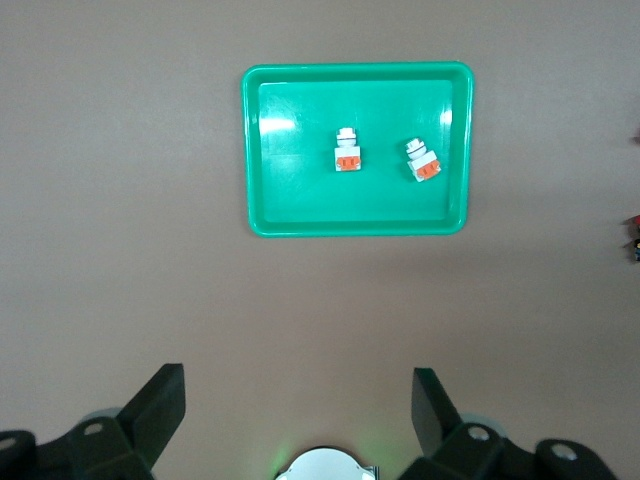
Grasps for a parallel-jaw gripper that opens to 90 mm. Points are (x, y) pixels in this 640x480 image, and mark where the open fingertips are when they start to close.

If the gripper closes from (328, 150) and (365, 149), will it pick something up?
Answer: Yes

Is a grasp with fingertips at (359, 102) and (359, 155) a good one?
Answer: No

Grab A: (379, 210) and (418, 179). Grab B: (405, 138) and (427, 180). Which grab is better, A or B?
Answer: B

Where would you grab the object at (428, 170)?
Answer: [[401, 169], [435, 148]]

